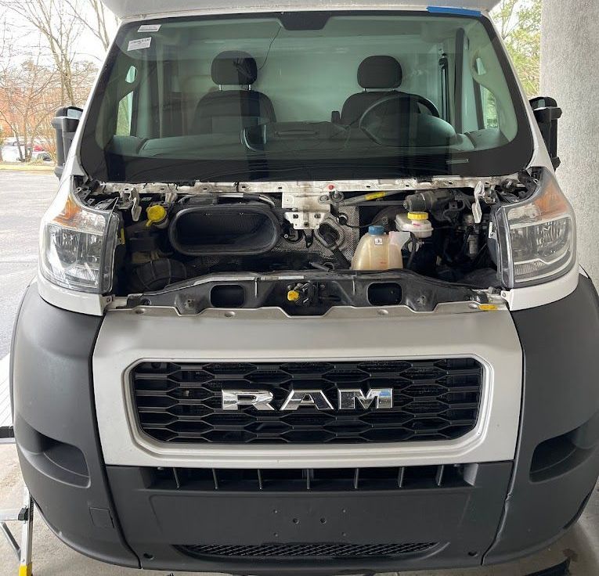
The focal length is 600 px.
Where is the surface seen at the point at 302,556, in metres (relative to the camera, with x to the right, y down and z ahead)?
(0.01, 0.82, 1.82)

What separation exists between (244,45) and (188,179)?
0.85 meters

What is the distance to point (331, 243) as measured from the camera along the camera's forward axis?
2.21 meters

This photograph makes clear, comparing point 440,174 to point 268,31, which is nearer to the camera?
point 440,174

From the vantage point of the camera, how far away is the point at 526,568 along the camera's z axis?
7.63 ft

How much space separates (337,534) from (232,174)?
48.7 inches

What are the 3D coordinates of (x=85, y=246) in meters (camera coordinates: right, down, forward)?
(-0.67, -0.13, 1.85)

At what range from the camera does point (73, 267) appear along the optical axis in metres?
1.85

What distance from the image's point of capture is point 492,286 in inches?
75.7

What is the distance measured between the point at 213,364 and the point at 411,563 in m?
0.86

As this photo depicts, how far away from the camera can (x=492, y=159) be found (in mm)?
2158

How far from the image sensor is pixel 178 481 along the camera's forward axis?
1.71m

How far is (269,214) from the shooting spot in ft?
6.84

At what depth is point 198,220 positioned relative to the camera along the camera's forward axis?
86.7 inches

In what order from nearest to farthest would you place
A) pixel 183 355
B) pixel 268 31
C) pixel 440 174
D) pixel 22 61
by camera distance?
pixel 183 355
pixel 440 174
pixel 268 31
pixel 22 61

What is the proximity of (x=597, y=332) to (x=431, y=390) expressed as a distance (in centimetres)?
55

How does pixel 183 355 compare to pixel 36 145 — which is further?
pixel 36 145

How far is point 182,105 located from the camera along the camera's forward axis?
265 cm

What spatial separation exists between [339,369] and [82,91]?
23.6ft

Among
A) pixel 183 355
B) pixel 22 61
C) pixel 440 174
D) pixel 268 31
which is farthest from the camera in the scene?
pixel 22 61

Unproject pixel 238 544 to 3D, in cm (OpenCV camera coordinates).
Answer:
(-18, 75, 175)

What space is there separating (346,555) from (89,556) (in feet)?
2.62

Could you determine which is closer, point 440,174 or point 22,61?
point 440,174
